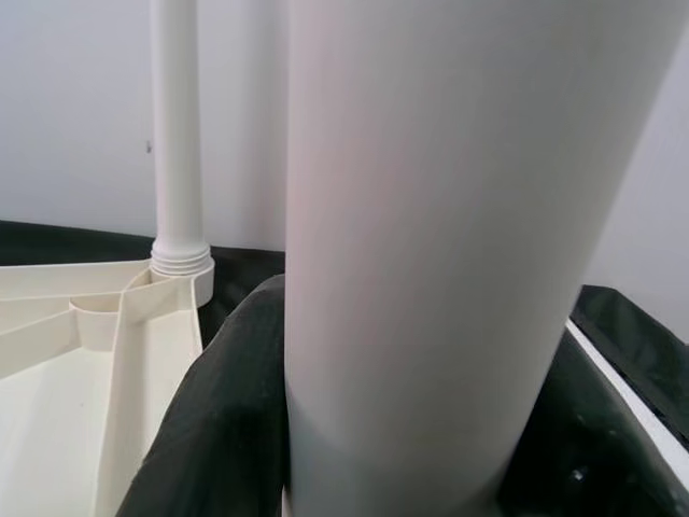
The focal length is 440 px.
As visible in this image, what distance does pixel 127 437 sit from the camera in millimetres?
276

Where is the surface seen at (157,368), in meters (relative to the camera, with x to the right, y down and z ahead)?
(-0.147, 0.088, 0.336)

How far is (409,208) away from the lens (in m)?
0.052

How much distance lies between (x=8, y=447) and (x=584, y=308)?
628mm

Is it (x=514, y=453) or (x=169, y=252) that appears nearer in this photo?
(x=514, y=453)

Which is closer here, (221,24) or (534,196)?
(534,196)

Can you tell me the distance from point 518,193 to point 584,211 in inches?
0.42

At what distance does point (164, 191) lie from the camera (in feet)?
1.216

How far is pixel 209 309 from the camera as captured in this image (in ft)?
1.369

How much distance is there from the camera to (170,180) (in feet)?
1.206

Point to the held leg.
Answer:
[451,214]

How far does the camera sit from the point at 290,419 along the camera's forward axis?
2.45 inches

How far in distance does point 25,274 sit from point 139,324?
105mm

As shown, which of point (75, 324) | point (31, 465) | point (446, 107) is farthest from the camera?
point (75, 324)

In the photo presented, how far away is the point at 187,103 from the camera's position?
0.349 m

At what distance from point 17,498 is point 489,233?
307 millimetres

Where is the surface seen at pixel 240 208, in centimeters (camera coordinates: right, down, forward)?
(-13.0, -5.9, 53.3)

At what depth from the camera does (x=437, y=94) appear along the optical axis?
4.7cm
